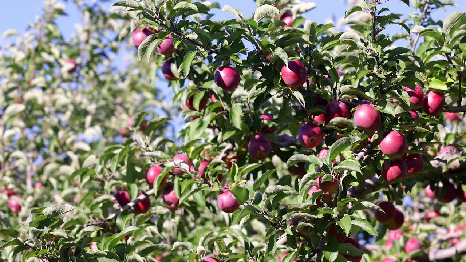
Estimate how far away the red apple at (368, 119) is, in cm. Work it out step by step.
Edge pixels: (352, 118), (381, 118)
Real size ≈ 7.7 cm
Size in the image = 381 − 352 = 29 px
Focal length ≈ 1200 px
Depth = focal length × real size / size in the image = 1200 × 7.7 / 29 = 318.6 cm
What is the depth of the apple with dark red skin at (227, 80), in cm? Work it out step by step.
Edge pixels: (213, 78), (240, 78)
Real size ≈ 7.5 cm
Size in the image = 240 − 213 = 27 px
Depth = focal length × real size / size in the image = 1200 × 7.5 / 27 = 333.3 cm
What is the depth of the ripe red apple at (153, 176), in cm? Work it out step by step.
Edge pixels: (160, 166), (160, 186)
Real size ≈ 6.4 cm
Size in the image = 186 − 166 = 20 px
Depth = focal length × real size / size in the image = 1200 × 6.4 / 20 = 384.0 cm
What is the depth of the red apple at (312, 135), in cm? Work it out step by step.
Edge pixels: (310, 122), (310, 148)
Real size ≈ 7.4 cm
Size in the image = 148 − 122 = 26 px
Depth = focal length × real size / size in the image = 1200 × 7.4 / 26 = 341.5 cm
